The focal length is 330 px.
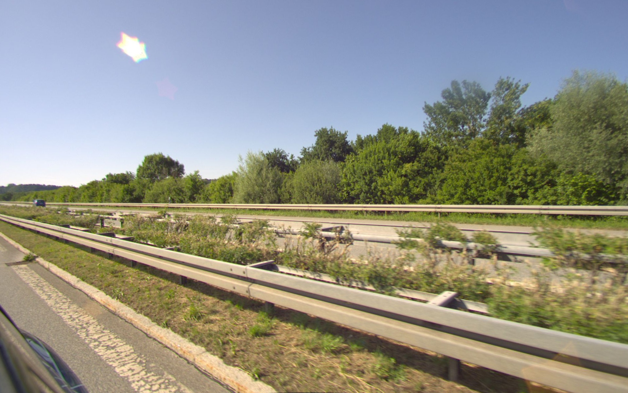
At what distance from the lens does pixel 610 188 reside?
13.4 m

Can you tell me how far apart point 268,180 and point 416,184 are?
1251cm

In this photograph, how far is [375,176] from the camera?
2120 centimetres

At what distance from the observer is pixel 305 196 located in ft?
82.0

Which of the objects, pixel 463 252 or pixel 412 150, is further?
pixel 412 150

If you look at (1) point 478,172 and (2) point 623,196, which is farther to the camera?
(1) point 478,172

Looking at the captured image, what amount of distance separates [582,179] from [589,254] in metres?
14.7

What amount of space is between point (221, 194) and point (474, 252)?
106ft

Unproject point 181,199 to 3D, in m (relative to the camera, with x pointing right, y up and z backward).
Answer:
(-15.85, -0.52, -40.44)

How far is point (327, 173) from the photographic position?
23.6m

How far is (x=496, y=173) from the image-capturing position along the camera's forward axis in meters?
16.2

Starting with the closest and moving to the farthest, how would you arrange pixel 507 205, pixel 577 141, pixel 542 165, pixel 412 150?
pixel 507 205 < pixel 577 141 < pixel 542 165 < pixel 412 150

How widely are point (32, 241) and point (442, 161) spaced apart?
19909mm

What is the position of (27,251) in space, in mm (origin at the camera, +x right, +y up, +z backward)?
(-8334, -1616, -9644)

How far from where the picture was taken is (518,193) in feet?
51.1

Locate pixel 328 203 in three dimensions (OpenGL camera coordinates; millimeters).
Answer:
(1398, -595, -23816)

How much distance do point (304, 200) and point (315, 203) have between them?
1.52 meters

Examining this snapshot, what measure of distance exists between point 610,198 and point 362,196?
12.0 m

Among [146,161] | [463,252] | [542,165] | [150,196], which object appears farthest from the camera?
[146,161]

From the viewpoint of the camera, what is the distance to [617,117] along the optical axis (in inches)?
541

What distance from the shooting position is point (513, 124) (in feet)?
86.5

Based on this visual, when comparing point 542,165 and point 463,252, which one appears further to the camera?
point 542,165

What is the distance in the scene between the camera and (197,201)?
3928 cm
